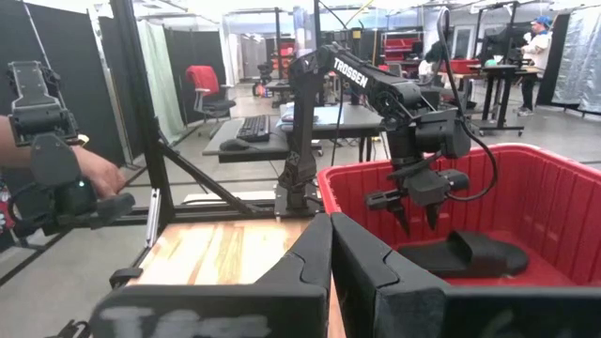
Question: depth from camera for the spot at pixel (298, 106)
Roughly is fine. Answer in a sentence.
Answer: The camera is separated from the spot at pixel (298, 106) by 0.7 m.

Question: Find the bin. Give the pixel, then the depth in m.
Answer: (554, 197), 0.6 m

